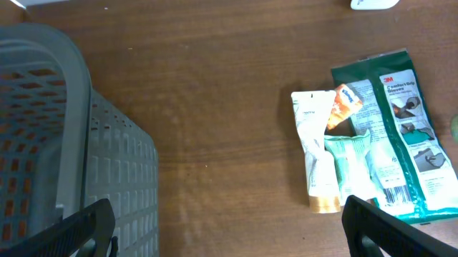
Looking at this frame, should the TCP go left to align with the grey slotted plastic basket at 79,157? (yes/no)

Yes.

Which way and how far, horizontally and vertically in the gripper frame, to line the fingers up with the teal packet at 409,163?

To line the gripper up with the teal packet at 409,163 in its own frame, it should move 30.4 cm to the right and 15.2 cm down.

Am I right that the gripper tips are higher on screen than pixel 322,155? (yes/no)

No.

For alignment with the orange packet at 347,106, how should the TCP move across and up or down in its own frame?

You'd move 20.8 cm to the right and 7.3 cm down.

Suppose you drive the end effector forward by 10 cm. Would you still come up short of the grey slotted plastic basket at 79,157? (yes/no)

No.

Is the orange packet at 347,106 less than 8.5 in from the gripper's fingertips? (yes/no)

No.

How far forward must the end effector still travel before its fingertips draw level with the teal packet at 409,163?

25.3 cm in the pointing direction.

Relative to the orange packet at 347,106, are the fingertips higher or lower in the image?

In the image, the fingertips appear lower than the orange packet at 347,106.

